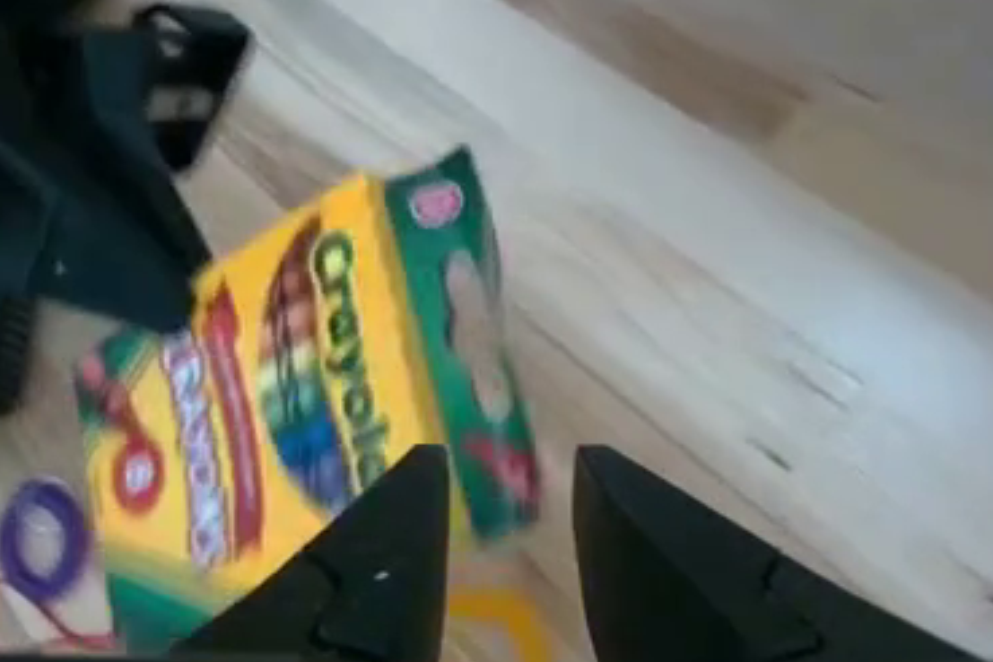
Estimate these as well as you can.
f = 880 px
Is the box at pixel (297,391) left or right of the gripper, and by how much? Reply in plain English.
From here, 35 millimeters left.

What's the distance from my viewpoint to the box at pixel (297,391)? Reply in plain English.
Roughly 159 millimeters.

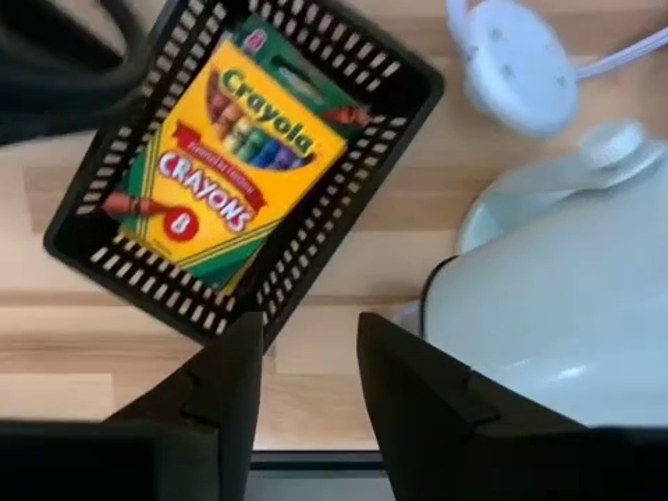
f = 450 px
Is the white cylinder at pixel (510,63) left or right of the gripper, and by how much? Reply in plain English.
From here, 96 millimeters right.

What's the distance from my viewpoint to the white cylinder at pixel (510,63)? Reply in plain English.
Roughly 197 millimeters.

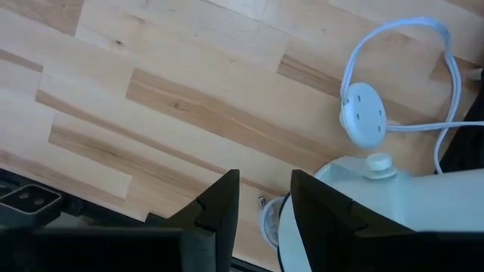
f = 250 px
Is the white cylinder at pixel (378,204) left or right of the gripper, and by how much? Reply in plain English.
From here, 80 millimeters right.

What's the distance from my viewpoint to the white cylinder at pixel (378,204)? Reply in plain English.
Roughly 162 millimeters.

